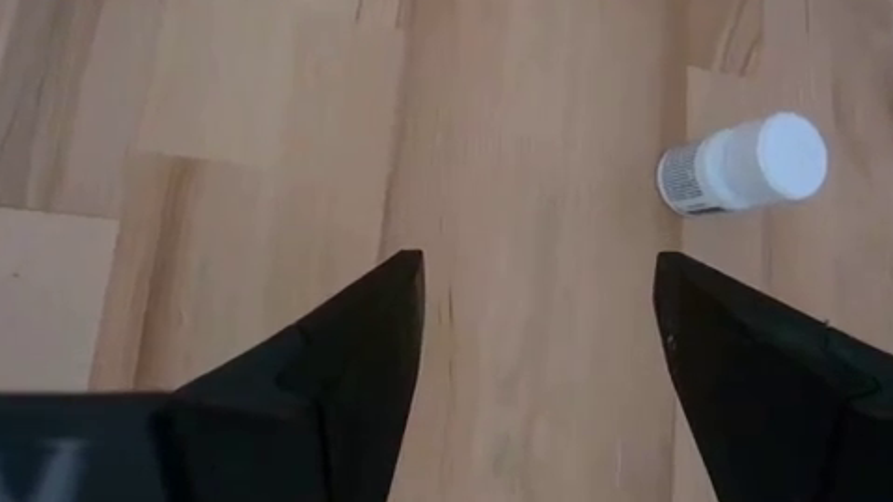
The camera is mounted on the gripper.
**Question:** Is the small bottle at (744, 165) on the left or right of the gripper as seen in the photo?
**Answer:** right

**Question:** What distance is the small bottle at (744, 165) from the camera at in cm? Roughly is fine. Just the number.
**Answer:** 23

